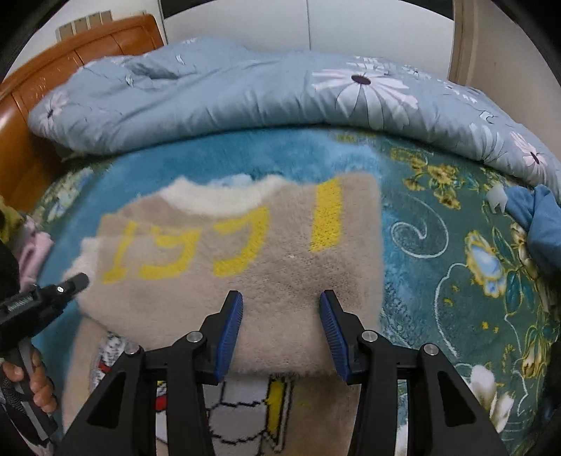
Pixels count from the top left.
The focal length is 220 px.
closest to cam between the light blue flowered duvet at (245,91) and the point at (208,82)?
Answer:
The light blue flowered duvet at (245,91).
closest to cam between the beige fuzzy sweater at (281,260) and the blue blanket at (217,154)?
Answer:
The beige fuzzy sweater.
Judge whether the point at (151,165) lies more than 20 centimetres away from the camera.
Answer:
Yep.
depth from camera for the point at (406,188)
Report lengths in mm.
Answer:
Roughly 231 millimetres.
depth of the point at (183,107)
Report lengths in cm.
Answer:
Roughly 34.2 centimetres.
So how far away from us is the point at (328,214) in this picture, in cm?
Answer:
Roughly 15.4 centimetres.
